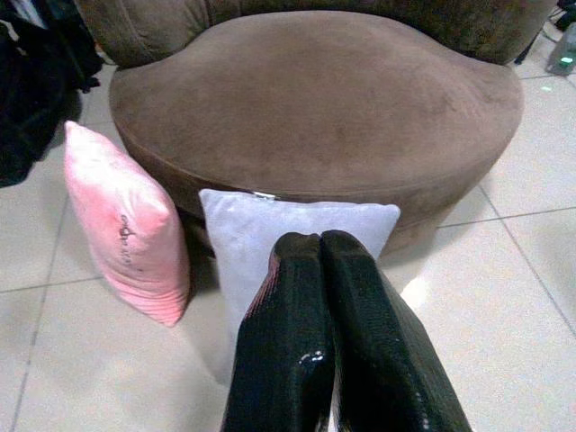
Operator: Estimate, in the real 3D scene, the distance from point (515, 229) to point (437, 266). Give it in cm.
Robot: As the crow flies, point (515, 229) to point (437, 266) is 25.1 centimeters.
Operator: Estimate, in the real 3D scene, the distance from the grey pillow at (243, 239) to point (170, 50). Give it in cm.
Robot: As the crow flies, the grey pillow at (243, 239) to point (170, 50) is 44.2 centimeters.
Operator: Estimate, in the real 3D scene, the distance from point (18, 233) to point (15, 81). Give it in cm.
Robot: As the crow flies, point (18, 233) to point (15, 81) is 42.5 centimeters.
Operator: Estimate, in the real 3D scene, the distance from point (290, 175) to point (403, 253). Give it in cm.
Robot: As the crow flies, point (290, 175) to point (403, 253) is 47.4 centimeters.
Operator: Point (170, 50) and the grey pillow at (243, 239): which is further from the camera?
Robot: Between point (170, 50) and the grey pillow at (243, 239), the one lying at greater depth is point (170, 50).
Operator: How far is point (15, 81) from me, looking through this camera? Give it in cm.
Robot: The camera sees point (15, 81) at a depth of 100.4 centimeters.
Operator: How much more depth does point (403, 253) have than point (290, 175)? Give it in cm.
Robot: Depth-wise, point (403, 253) exceeds point (290, 175) by 34.7 centimeters.
